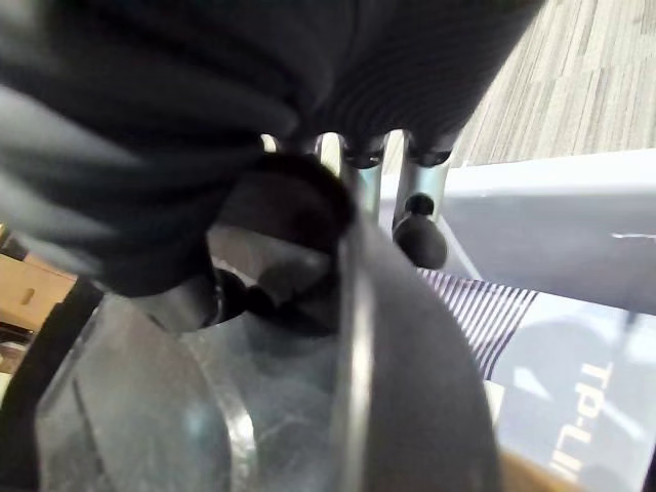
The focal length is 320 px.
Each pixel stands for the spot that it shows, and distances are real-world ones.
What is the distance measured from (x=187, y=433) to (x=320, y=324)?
0.082 meters

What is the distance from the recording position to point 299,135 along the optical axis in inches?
3.44

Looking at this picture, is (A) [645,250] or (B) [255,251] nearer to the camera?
(B) [255,251]

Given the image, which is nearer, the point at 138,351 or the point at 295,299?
the point at 295,299

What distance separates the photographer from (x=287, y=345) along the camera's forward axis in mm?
107

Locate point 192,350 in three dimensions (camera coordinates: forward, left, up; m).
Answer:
(0.137, 0.051, -0.037)

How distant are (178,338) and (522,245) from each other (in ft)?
0.804

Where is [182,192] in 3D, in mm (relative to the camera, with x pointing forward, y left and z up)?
(61, 24, 13)

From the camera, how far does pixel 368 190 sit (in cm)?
12.2

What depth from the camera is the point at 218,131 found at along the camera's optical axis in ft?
0.190

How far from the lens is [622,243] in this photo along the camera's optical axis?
0.200 m

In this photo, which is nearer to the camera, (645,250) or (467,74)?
(467,74)

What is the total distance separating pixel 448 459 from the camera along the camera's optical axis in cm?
6.1

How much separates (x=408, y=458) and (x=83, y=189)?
0.237 ft

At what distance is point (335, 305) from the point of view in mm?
96

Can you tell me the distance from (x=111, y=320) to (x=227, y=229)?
12.7cm

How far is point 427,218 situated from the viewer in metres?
0.116

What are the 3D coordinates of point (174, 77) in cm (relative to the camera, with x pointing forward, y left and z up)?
(4.7, 2.0, 2.7)

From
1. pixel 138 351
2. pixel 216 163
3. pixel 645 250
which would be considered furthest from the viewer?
pixel 645 250

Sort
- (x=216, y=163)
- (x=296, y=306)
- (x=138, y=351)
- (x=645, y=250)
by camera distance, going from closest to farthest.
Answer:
1. (x=216, y=163)
2. (x=296, y=306)
3. (x=138, y=351)
4. (x=645, y=250)

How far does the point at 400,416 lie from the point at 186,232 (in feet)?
0.183

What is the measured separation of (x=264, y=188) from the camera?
3.52 inches

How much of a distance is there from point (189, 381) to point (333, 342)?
7.7 centimetres
